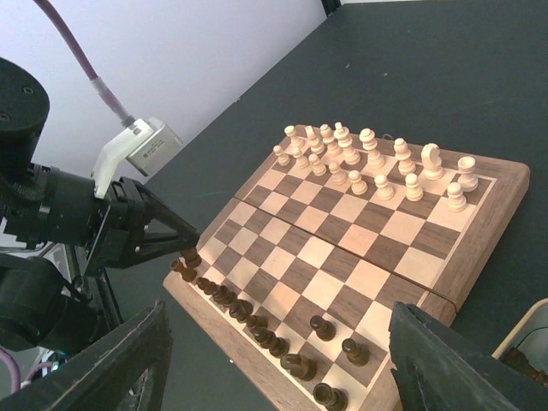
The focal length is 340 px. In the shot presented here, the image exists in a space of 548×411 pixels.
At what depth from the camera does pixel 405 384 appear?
8.4cm

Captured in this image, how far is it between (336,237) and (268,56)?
0.575 m

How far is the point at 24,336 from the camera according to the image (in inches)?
14.04

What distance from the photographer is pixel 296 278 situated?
327 millimetres

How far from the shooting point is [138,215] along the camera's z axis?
0.266 meters

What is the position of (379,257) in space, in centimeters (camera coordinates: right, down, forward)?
(9.8, 4.5, 30.0)

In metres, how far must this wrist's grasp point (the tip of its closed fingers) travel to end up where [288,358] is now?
0.167

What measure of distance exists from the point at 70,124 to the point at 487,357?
2.287 ft

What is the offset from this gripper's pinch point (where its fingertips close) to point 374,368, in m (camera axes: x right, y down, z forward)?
(0.075, 0.087, 0.152)

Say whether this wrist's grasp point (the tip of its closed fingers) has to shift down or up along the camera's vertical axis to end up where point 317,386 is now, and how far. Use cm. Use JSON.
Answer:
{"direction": "down", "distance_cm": 9.1}

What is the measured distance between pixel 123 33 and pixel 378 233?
0.565 m

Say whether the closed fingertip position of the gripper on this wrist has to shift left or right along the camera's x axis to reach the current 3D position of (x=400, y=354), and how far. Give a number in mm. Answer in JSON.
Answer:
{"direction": "right", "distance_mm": 32}

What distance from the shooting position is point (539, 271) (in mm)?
257

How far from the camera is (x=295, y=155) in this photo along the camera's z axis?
0.411 metres

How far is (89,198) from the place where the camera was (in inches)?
10.26

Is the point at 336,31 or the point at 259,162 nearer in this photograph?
the point at 259,162

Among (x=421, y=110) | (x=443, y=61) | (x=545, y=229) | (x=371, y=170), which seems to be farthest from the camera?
(x=443, y=61)

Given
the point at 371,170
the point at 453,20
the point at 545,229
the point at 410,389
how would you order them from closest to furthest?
1. the point at 410,389
2. the point at 545,229
3. the point at 371,170
4. the point at 453,20

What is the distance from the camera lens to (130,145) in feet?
0.830

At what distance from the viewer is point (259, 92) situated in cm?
65.8

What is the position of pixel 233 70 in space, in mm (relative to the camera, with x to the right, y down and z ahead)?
(-81, -298, 731)

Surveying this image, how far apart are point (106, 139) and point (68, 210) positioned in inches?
17.67

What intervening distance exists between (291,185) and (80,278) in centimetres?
38.2

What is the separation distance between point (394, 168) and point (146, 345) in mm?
328

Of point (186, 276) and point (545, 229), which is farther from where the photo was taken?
point (186, 276)

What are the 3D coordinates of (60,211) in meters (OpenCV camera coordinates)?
(-0.156, 0.004, 0.247)

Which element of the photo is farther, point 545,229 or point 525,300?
point 545,229
